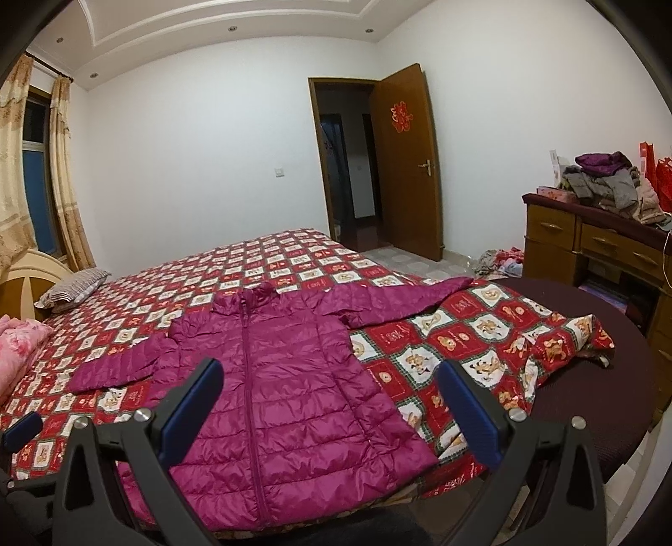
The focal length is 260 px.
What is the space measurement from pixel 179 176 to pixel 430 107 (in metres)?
2.497

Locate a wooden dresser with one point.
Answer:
(597, 248)

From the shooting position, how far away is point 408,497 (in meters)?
0.243

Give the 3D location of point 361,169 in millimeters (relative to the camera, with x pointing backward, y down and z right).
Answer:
(-4267, -2104, 596)

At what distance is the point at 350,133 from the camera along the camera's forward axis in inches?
156.22

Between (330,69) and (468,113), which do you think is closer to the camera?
(468,113)

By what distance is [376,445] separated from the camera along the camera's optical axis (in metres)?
0.297

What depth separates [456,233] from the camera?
7.256 feet

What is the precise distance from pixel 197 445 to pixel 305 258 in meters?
0.856

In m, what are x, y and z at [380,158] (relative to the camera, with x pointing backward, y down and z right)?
(-2.846, -1.580, 0.635)

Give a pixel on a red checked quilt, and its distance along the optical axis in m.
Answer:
(483, 332), 0.434 m

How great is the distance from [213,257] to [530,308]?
1463 mm

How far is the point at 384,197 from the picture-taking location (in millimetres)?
3045

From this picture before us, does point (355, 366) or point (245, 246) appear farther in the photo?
point (245, 246)

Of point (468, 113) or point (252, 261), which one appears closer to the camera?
point (252, 261)

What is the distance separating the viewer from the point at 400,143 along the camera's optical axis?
2391 mm

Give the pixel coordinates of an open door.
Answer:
(412, 164)

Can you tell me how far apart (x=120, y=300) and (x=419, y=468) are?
1.357m

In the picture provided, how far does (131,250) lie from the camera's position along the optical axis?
2033 millimetres

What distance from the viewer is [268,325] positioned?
23.29 inches
